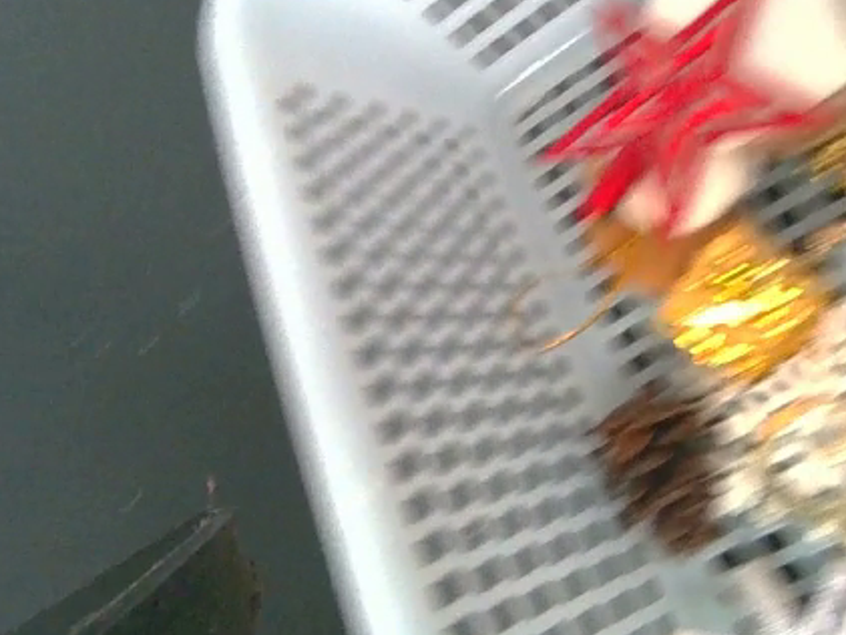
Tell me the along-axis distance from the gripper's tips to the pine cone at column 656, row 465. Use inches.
Roughly 4.4 in.

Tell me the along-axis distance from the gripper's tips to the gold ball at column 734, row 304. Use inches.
Roughly 4.6 in.

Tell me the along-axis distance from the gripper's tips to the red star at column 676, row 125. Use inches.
Roughly 6.5 in.

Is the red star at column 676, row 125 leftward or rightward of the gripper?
That's right.

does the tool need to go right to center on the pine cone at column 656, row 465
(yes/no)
yes

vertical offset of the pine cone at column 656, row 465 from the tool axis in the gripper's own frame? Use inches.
Move 3.1 in down.

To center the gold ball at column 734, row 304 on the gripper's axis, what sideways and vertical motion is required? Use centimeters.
You'd move 4.8 cm right and 2.7 cm down.

